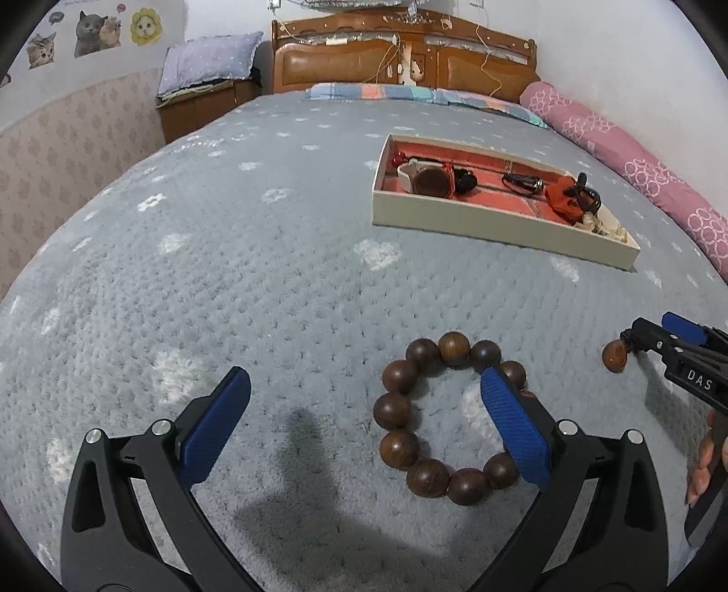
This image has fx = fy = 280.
Q1. Compare the depth of the spot at column 439, row 292 and the spot at column 201, row 400. Which is farther?
(A) the spot at column 201, row 400
(B) the spot at column 439, row 292
A1. B

Q2. How far from the camera would you say the spot at column 234, row 73 is?
(A) 1124 mm
(B) 627 mm
A2. A

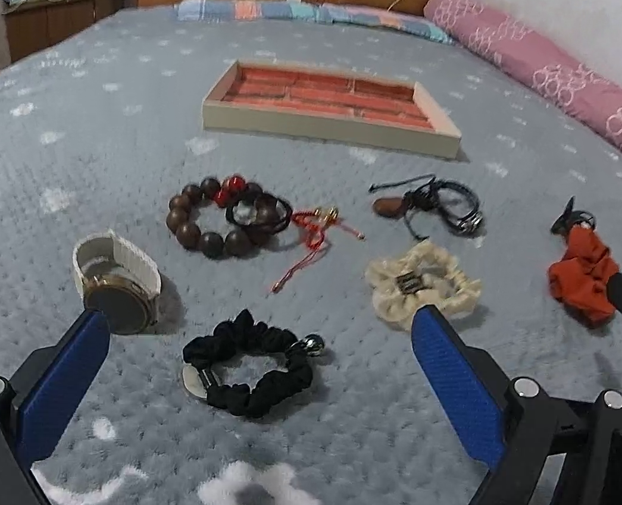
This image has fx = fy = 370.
Q3. Compare the depth of the spot at column 57, row 155 and the spot at column 26, row 313. Which is farther?
(A) the spot at column 26, row 313
(B) the spot at column 57, row 155
A3. B

Q4. How far from the camera would you say the spot at column 99, row 45 is?
(A) 1416 mm
(B) 788 mm
(C) 2542 mm
A4. B

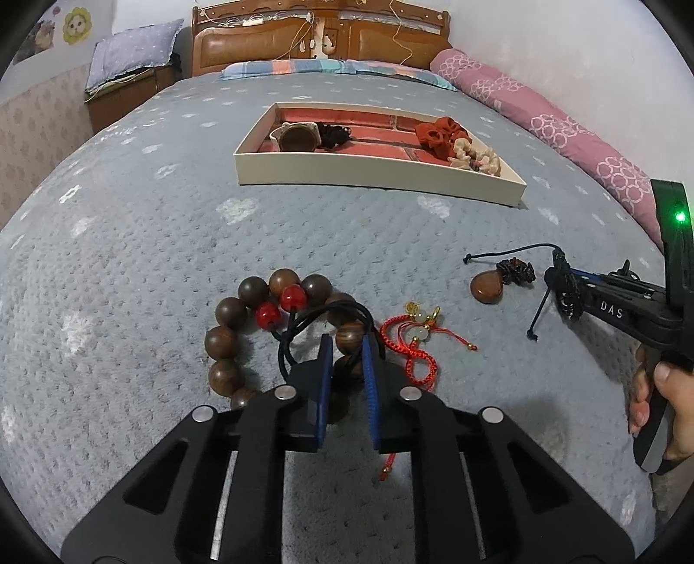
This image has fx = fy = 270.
Q5. Compare the depth of the spot at column 546, row 402 and the spot at column 216, row 156. Which is farther?
(A) the spot at column 216, row 156
(B) the spot at column 546, row 402
A5. A

Q6. How far from the camera would you say the spot at column 178, row 160 is?
(A) 43 mm
(B) 153 mm
(C) 287 mm
(D) 81 mm
A6. C

